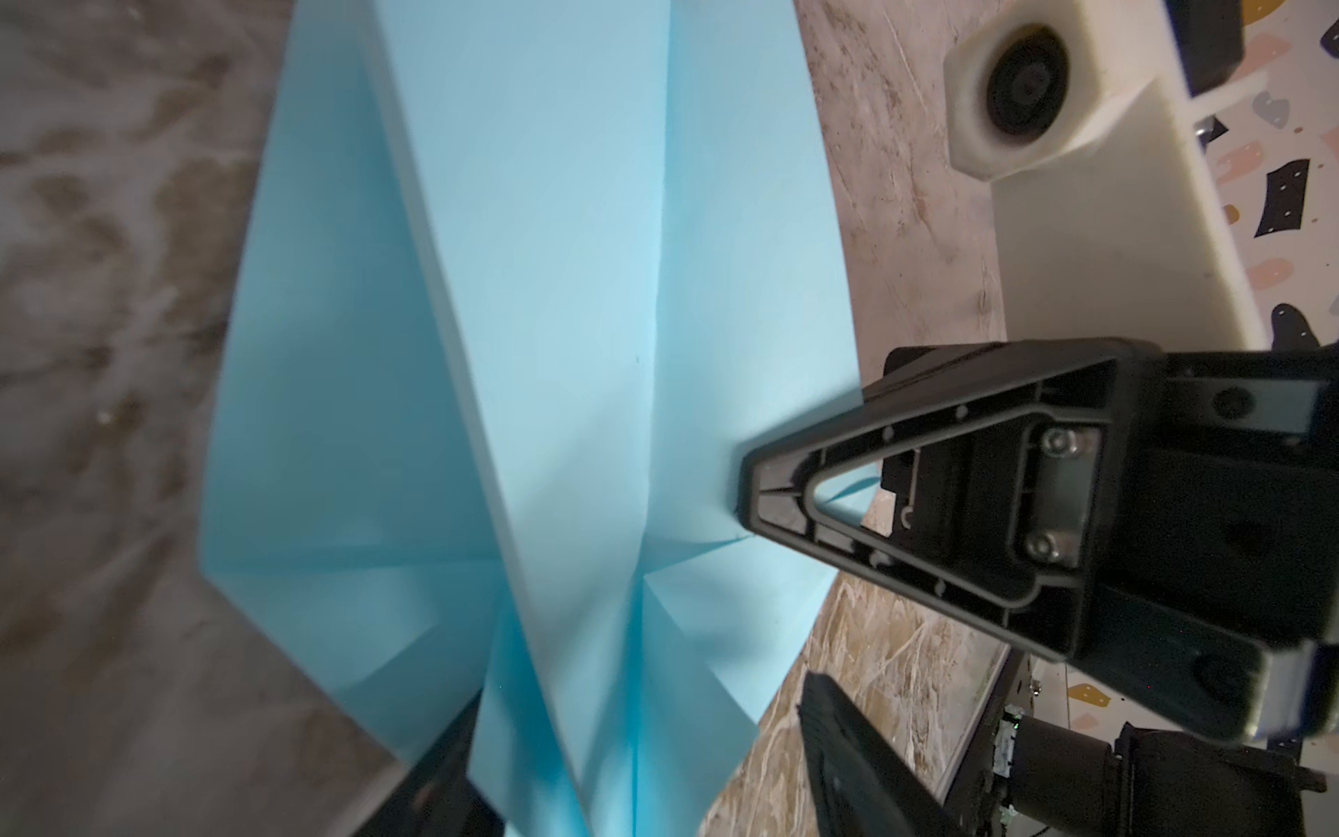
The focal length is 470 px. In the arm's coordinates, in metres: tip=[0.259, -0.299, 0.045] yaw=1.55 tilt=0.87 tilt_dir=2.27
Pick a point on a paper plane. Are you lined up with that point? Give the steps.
Paper plane: at (542, 326)
Where the gripper would land if lowered straight down: (562, 661)
Offset right in the picture ≈ -0.030 m
Offset up in the picture ≈ 0.065 m
Picture right, in the arm's axes = (cos(yaw), sin(yaw)) = (cos(1.55), sin(1.55)) = (0.021, 1.000)
Picture up, in the arm's axes = (-sin(yaw), cos(yaw)) = (-1.000, 0.021)
Move = offset right · picture right + offset up · picture up = -0.030 · (0.021, 1.000) + 0.065 · (-1.000, 0.021) = (-0.066, -0.029) m
New position = tip + move = (0.259, -0.299) + (-0.066, -0.029) = (0.193, -0.328) m
Length of the move = √((-0.066)² + (-0.029)²) = 0.072 m
Lined up (within 0.02 m)? 0.072 ≥ 0.02, so no
